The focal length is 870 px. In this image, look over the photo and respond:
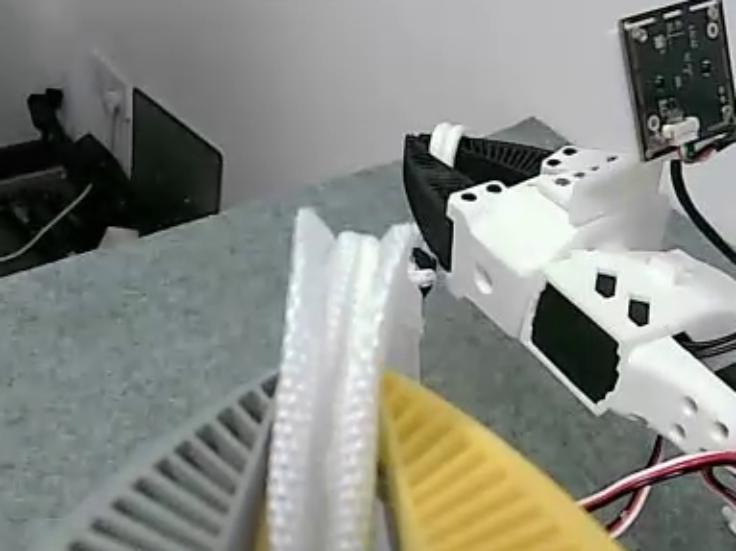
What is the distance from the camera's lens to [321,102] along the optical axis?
120.1 centimetres

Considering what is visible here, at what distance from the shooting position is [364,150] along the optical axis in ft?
3.800

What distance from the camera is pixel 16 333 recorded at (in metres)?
0.630

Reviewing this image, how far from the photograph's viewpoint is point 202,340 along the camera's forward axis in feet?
2.144

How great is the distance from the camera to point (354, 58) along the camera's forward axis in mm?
1131

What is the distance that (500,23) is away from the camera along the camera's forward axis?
0.938m

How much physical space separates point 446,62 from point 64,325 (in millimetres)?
560

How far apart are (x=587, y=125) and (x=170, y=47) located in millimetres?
838

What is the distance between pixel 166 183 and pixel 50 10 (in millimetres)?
457

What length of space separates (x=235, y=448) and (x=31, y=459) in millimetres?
471

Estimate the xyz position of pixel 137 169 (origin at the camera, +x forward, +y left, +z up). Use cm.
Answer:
(171.2, 45.4, 20.8)

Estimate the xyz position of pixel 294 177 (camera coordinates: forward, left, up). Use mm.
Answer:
(1287, 108, 145)

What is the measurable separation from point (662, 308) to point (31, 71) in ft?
5.513

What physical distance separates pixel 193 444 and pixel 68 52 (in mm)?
1847

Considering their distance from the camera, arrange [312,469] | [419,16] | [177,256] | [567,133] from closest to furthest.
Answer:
1. [312,469]
2. [177,256]
3. [567,133]
4. [419,16]

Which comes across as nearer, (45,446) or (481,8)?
(45,446)

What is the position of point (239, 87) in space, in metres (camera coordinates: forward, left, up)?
(1.346, 0.200, 0.292)

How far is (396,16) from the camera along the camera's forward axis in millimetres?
1054

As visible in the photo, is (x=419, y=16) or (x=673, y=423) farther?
(x=419, y=16)

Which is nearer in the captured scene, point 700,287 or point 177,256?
point 700,287

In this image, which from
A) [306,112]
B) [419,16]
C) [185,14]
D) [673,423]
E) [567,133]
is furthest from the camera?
[185,14]

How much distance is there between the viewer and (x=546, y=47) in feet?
2.953

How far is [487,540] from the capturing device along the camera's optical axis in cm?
9.5
